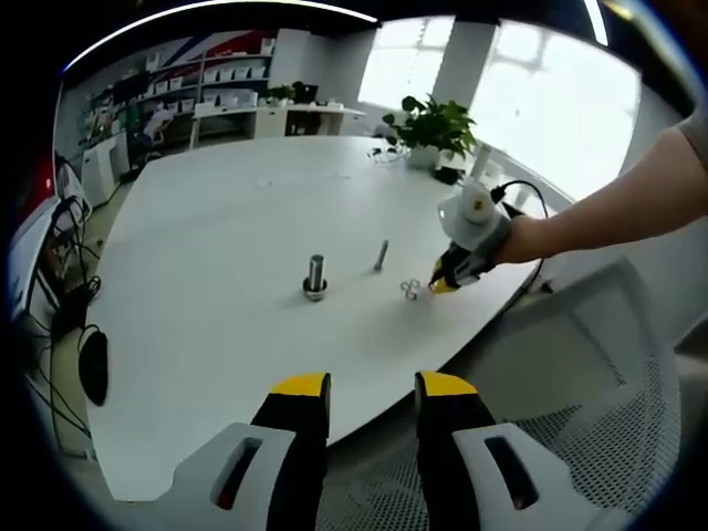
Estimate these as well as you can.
Q: Work out how far the spot at pixel (299, 188) is from the camera's viewpoint.
Options: 58.5 centimeters | 41.8 centimeters
A: 58.5 centimeters
Q: Which of the spot at pixel (483, 231) and the spot at pixel (245, 249) is at the greater distance from the camera?
Options: the spot at pixel (245, 249) | the spot at pixel (483, 231)
A: the spot at pixel (245, 249)
Q: Between the spot at pixel (478, 120) and the spot at pixel (381, 87), how far is it?
Options: 60.1 centimeters | 199.4 centimeters | 363.1 centimeters | 109.5 centimeters
A: 199.4 centimeters
Q: What's the camera's distance to the spot at pixel (195, 252)?
Options: 18.1 centimeters | 33.9 centimeters
A: 33.9 centimeters
Q: How much distance lies between the spot at pixel (299, 188) and the spot at pixel (195, 252), point to point?
Options: 152.9 centimeters | 33.5 centimeters | 92.2 centimeters | 55.6 centimeters
A: 33.5 centimeters
Q: How far does the spot at pixel (245, 249) sit from the spot at pixel (248, 232)?
Options: 1.6 centimeters | 5.1 centimeters | 2.9 centimeters | 8.9 centimeters
A: 5.1 centimeters
Q: The spot at pixel (248, 232) is how far from the camera?
Options: 41.0 centimeters | 27.3 centimeters
A: 41.0 centimeters
